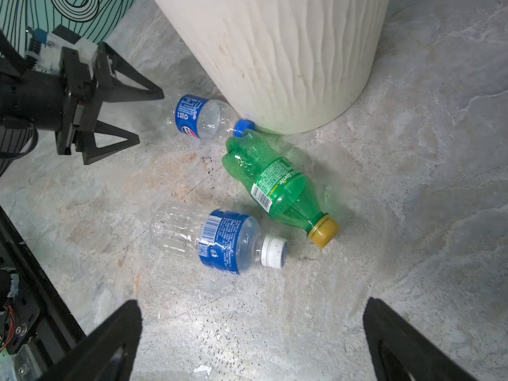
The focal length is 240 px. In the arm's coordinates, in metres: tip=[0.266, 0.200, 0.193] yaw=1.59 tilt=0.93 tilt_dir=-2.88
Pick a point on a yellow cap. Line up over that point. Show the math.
Yellow cap: at (326, 227)
Spot straight below the gripper: (300, 299)
Gap right in the image ≈ 0.035 m
Gap up in the image ≈ 0.060 m
Image right, in the arm's axes = (cos(yaw), sin(yaw)) = (cos(1.59), sin(1.59)) = (-0.019, 1.000)
Image up, in the arm's axes = (-sin(yaw), cos(yaw)) = (-1.000, -0.019)
Move = gap right · image right + gap up · image up = 0.035 · (-0.019, 1.000) + 0.060 · (-1.000, -0.019) = (-0.061, 0.034) m
Goal = tip + move = (0.266, 0.200) + (-0.061, 0.034) = (0.205, 0.234) m
Distance to move = √((-0.061)² + 0.034²) = 0.070 m
Lined up before moving (within 0.02 m)? 0.070 ≥ 0.02, so no
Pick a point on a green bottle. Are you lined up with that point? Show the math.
Green bottle: at (277, 185)
Spot straight below the gripper: (300, 299)
Gap right in the image ≈ -0.008 m
Gap up in the image ≈ 0.102 m
Image right, in the arm's axes = (cos(yaw), sin(yaw)) = (cos(1.59), sin(1.59)) = (-0.019, 1.000)
Image up, in the arm's axes = (-sin(yaw), cos(yaw)) = (-1.000, -0.019)
Move = gap right · image right + gap up · image up = -0.008 · (-0.019, 1.000) + 0.102 · (-1.000, -0.019) = (-0.102, -0.010) m
Goal = tip + move = (0.266, 0.200) + (-0.102, -0.010) = (0.164, 0.190) m
Distance to move = √((-0.102)² + (-0.010)²) = 0.102 m
Lined up (within 0.02 m)? 0.102 ≥ 0.02, so no
